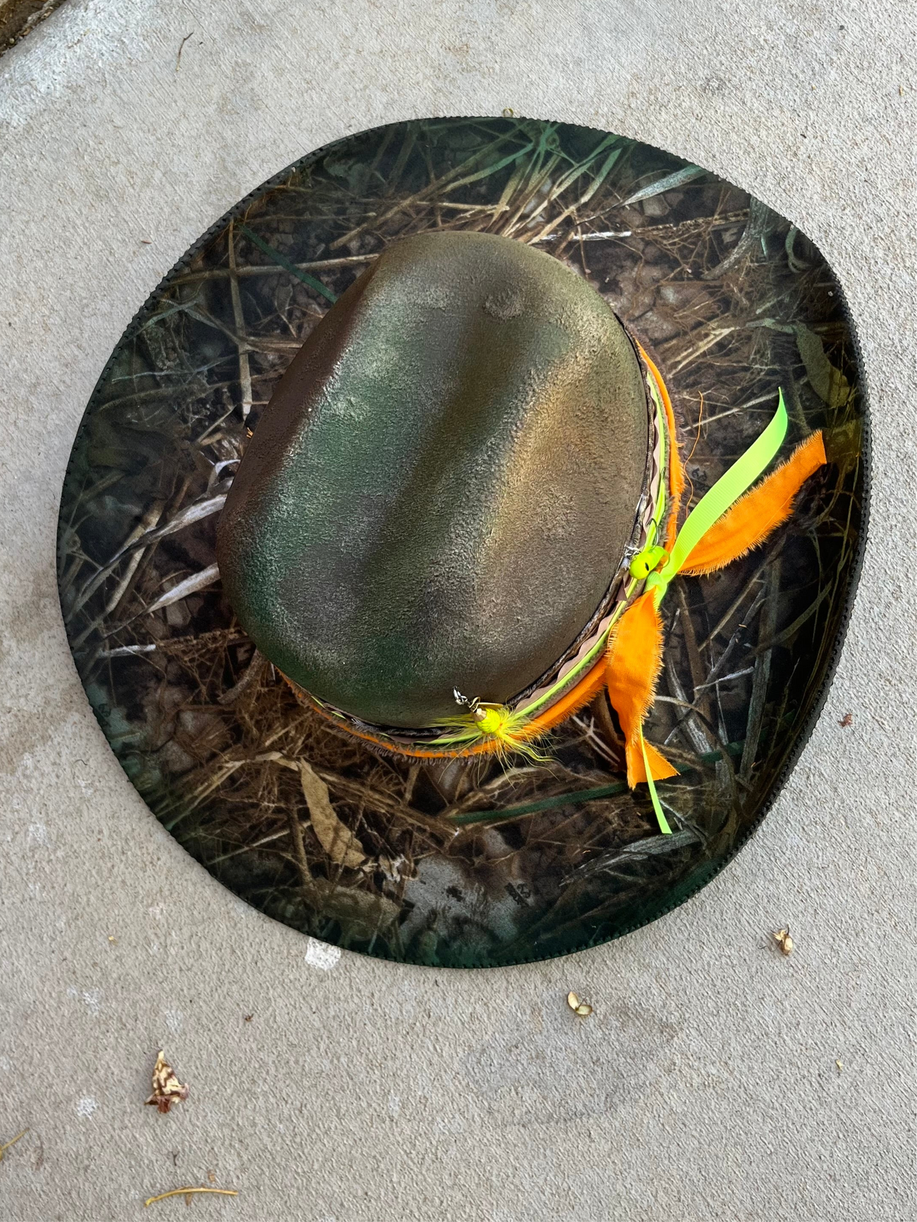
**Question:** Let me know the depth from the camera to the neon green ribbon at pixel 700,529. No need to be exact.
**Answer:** 548 millimeters

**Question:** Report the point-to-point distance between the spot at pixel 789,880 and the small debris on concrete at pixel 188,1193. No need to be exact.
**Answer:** 354 millimeters

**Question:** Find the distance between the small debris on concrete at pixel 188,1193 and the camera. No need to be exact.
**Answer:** 667 millimeters

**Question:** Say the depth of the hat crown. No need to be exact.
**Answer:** 462 millimeters

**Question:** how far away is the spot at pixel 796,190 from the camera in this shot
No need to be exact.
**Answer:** 694 millimeters

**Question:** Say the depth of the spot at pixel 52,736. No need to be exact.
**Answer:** 702 millimeters

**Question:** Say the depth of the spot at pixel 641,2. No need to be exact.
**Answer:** 707 millimeters

